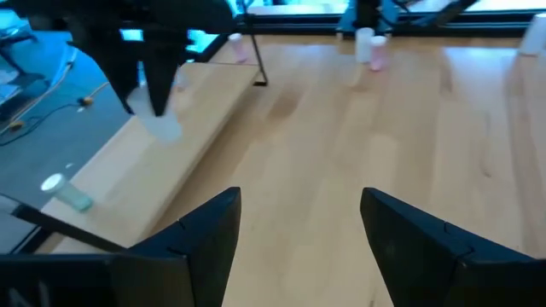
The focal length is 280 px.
Query: How much further along its pointing direction must the tool tip go to reach the level of the white cap at (54, 183)? Reply in plain English.
Result: The white cap at (54, 183): 9 inches.
Query: Would the gripper have to move left or right to meet the white cap at (54, 183)? Reply in plain English.
Result: Should be left.
